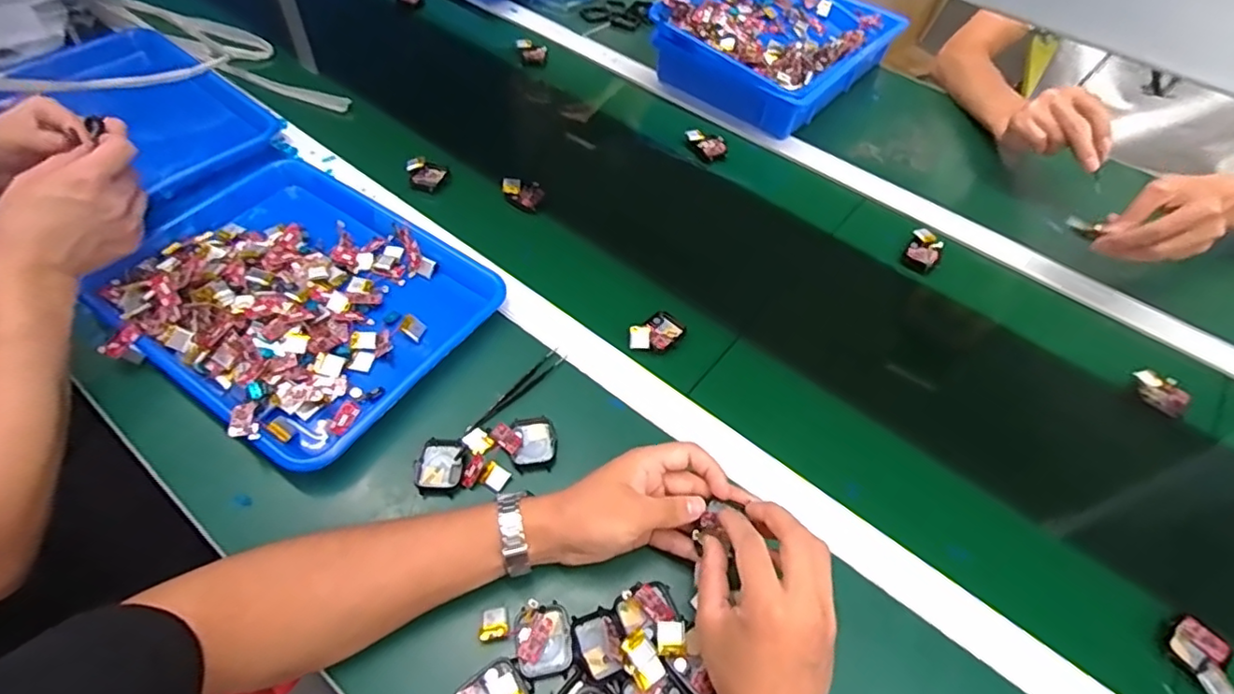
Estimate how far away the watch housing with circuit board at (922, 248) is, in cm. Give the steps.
Edges: (932, 232), (914, 270)
Physical size across the line of sight ≈ 4.9 cm
Size in pixels = √((932 - 914)² + (270 - 232)²) = 42 px
Focal length ≈ 590 px
Distance = focal length × physical size / size in pixels = 590 × 4.9 / 42 = 68.8 cm
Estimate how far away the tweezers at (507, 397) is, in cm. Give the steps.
Edges: (469, 433), (556, 351)
Physical size across the line of sight ≈ 10.8 cm
Size in pixels = √((556 - 469)² + (433 - 351)²) = 120 px
Distance = focal length × physical size / size in pixels = 590 × 10.8 / 120 = 53.1 cm
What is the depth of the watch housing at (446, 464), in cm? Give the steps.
Edges: (443, 439), (443, 495)
Physical size across the line of sight ≈ 4.6 cm
Size in pixels = 495 - 439 = 56 px
Distance = focal length × physical size / size in pixels = 590 × 4.6 / 56 = 48.5 cm
